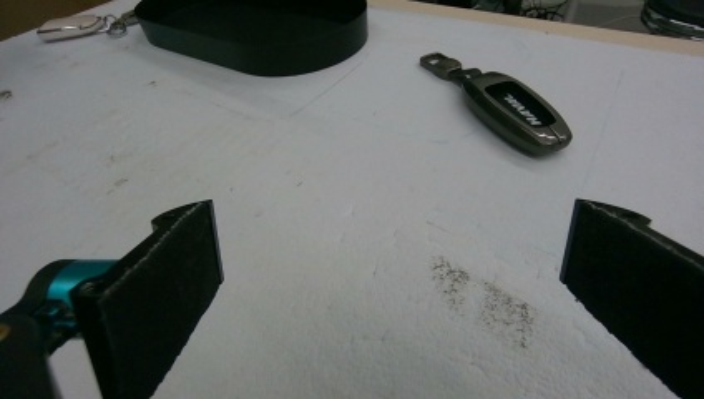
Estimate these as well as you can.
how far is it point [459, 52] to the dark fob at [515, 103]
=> 11.2cm.
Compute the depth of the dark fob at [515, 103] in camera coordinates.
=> 24.3cm.
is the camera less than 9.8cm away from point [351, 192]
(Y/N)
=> N.
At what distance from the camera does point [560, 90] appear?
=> 27.3cm.
